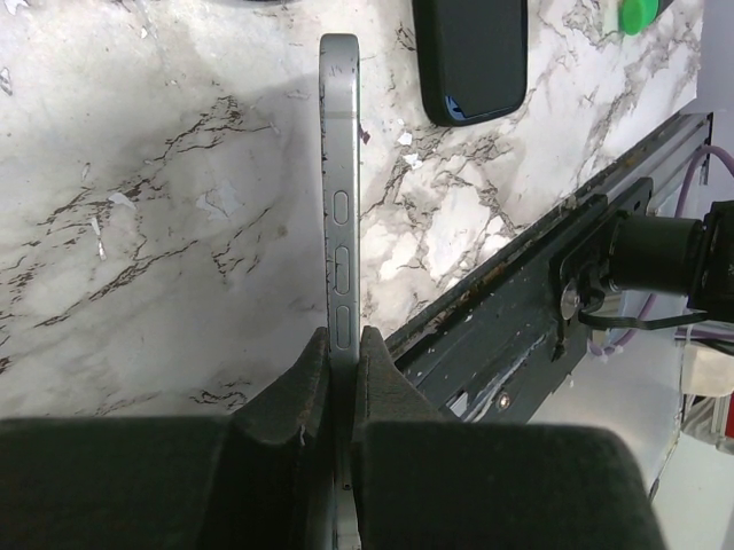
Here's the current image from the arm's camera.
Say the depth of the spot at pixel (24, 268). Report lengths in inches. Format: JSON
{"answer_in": 4.4}
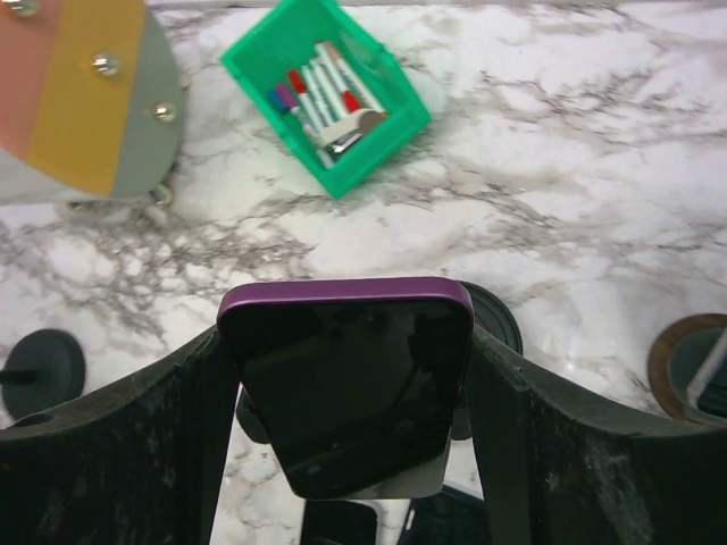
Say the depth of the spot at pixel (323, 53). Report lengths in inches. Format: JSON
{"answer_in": 18.8}
